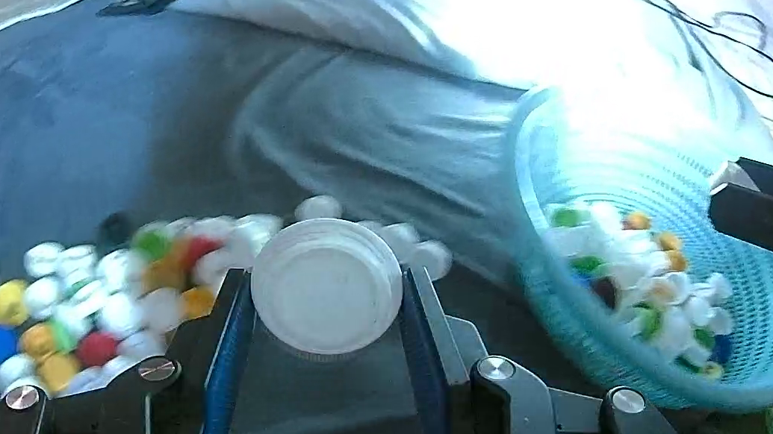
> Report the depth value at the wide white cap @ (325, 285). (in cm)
11.1 cm
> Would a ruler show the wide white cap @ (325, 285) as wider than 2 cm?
yes
